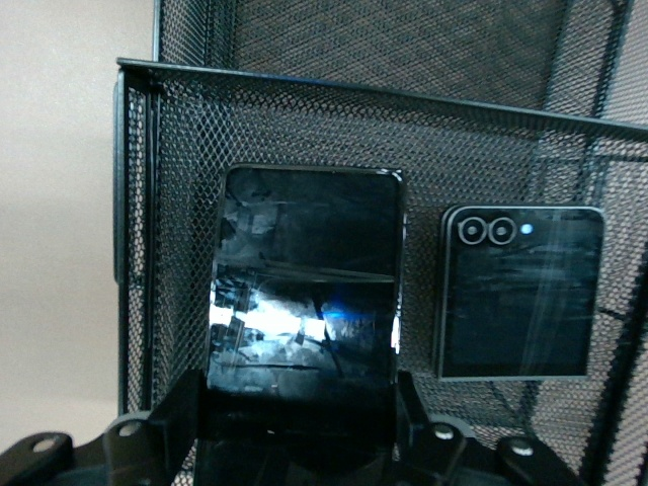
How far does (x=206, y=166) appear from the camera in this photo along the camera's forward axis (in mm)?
199

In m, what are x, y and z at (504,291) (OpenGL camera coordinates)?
(0.080, -0.021, -0.175)

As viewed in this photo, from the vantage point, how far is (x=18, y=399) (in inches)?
12.72

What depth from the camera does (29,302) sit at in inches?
12.16

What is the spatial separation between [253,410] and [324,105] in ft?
0.408

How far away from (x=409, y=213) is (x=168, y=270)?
5.46 inches

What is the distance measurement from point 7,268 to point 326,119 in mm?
278

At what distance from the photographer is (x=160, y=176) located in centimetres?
17.5

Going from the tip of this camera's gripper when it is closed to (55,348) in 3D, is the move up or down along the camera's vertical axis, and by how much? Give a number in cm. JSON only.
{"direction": "down", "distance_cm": 2.5}

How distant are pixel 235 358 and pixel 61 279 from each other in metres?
0.246

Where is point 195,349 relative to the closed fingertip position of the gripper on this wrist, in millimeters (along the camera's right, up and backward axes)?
(-62, 1, -55)

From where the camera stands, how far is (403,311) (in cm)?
21.4

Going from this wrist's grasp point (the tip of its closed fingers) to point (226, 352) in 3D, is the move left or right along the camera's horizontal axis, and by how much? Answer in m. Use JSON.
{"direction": "left", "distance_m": 0.024}

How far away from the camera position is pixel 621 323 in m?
0.202

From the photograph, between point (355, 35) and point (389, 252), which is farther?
point (355, 35)

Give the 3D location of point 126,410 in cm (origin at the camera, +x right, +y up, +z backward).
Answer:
(-9.0, -7.4, -17.3)

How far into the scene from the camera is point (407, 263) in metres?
0.214

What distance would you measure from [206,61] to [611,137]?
0.213m

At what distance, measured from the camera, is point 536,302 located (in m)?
0.177

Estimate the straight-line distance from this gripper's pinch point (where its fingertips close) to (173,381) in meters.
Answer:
0.086

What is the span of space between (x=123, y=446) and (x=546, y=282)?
173mm

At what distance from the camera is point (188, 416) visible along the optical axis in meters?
0.131

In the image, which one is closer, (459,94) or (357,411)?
(357,411)

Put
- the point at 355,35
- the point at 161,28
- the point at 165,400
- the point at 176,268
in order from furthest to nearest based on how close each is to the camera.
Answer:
the point at 355,35, the point at 176,268, the point at 161,28, the point at 165,400

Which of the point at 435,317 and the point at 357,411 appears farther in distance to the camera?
the point at 435,317

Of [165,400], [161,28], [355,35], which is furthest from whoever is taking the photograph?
[355,35]

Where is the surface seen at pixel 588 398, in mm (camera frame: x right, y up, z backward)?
(147, -86, -218)
